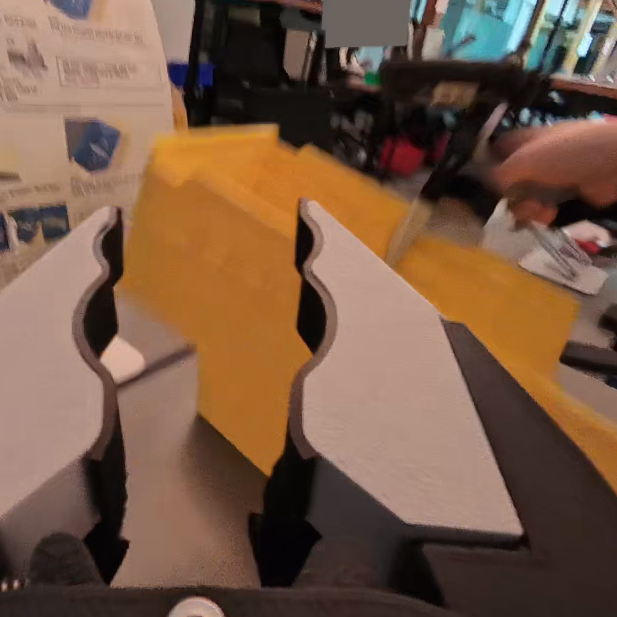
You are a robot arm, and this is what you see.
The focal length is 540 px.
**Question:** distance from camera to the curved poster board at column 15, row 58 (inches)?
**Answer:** Close to 16.2 inches.

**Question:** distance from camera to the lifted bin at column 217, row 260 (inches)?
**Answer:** Close to 12.8 inches.

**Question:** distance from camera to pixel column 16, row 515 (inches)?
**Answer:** Close to 2.4 inches.

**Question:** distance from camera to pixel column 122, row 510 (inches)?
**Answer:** Close to 17.8 inches.

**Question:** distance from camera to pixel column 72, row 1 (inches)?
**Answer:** Close to 18.1 inches.

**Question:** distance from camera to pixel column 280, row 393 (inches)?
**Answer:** Close to 13.1 inches.

